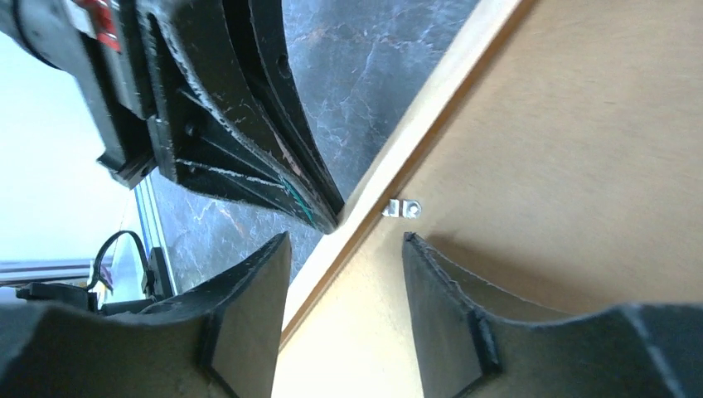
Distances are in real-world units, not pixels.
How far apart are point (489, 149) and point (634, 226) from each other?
0.051m

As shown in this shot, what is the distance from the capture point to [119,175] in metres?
0.152

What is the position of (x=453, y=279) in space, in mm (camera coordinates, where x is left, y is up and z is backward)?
(-27, -21, -93)

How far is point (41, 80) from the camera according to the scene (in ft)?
1.576

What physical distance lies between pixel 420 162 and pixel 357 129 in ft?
0.197

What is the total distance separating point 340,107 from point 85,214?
2.093 ft

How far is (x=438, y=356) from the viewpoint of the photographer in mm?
91

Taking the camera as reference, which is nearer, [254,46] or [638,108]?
[638,108]

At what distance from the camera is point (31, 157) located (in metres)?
0.536

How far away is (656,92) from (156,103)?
0.155m

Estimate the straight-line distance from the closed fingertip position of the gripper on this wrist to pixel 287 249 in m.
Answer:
0.026

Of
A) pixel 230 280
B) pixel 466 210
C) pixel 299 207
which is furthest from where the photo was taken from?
pixel 299 207

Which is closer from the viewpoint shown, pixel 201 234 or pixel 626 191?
pixel 626 191

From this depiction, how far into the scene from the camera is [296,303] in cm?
20.7

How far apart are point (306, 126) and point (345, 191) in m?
0.063

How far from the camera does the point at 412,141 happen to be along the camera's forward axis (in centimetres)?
15.0

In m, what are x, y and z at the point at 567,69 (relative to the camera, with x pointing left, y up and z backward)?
(-0.070, 0.042, -0.115)

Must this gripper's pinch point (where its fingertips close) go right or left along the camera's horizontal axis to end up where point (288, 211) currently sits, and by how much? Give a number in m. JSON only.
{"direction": "left", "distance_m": 0.029}

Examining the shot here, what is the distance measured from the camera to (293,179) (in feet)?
0.499

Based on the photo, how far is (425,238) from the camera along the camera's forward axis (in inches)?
6.07

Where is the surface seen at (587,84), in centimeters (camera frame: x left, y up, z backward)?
(-7.4, 3.6, -11.1)

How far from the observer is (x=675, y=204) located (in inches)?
3.75

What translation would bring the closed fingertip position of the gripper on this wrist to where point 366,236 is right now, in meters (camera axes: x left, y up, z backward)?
(-0.010, -0.001, -0.030)

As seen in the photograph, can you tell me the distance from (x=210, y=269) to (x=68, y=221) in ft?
1.509

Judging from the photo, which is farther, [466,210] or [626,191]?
[466,210]

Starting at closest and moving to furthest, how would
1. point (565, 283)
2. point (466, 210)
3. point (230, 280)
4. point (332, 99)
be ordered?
1. point (230, 280)
2. point (565, 283)
3. point (466, 210)
4. point (332, 99)

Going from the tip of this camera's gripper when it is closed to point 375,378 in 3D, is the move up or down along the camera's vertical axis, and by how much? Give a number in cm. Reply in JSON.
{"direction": "down", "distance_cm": 6.9}
